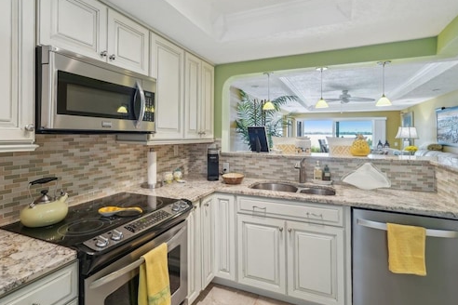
Prompt: At what distance from the camera does the yellow towel seen at (154, 281) appear?
Response: 1.36 m

Prompt: At what distance from the camera does the stainless steel microwave appear?
Response: 1.41 m

Prompt: At what distance from the camera does the white tea kettle appear?
Response: 1.32 m

Prompt: width check, the white tea kettle vs 0.2 m: is it wider
(Y/N)
Response: Y

